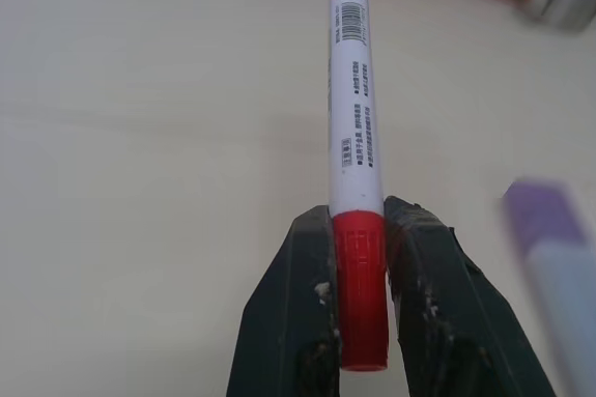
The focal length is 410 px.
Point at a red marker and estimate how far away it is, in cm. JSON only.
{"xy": [357, 192], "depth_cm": 9.7}
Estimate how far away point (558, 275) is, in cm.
16.3
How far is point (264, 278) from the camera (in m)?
0.070
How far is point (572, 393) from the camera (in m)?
0.136
